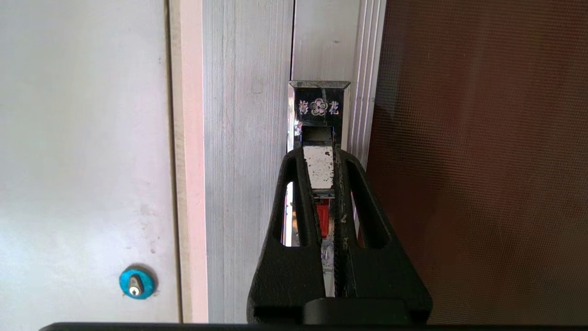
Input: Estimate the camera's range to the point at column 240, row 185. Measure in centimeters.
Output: That's 15.9 centimetres.
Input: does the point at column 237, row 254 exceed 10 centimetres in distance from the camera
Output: Yep
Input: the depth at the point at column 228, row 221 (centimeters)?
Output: The point at column 228, row 221 sits about 16.3 centimetres away.
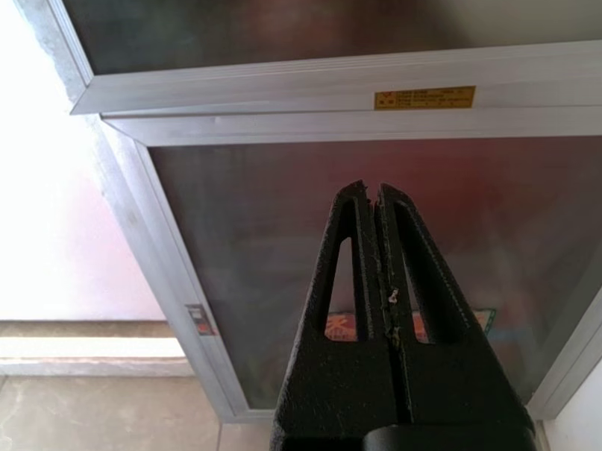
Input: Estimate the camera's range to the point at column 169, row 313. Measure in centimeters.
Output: That's 73.7 centimetres.
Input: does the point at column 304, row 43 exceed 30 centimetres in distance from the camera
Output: Yep
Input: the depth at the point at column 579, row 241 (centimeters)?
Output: The point at column 579, row 241 sits about 55.6 centimetres away.
